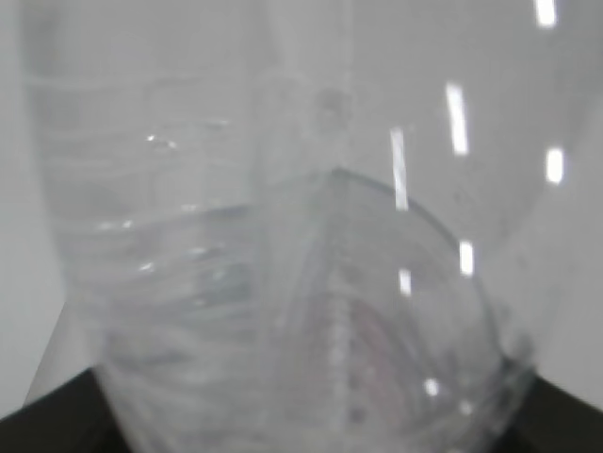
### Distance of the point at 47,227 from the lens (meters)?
0.456 meters.

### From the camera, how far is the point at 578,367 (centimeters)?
30.3 centimeters.

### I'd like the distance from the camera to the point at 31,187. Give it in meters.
0.435 meters.

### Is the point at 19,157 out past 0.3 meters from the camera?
Yes.

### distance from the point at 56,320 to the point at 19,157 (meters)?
0.174 meters.

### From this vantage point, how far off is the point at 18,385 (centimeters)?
43.7 centimeters.

